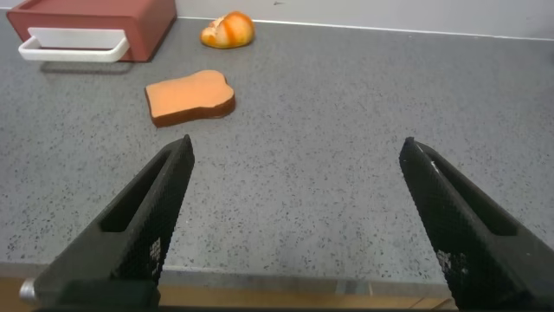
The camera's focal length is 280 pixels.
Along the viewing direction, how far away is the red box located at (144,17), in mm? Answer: 463 mm
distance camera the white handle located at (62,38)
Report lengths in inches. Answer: 17.6 in
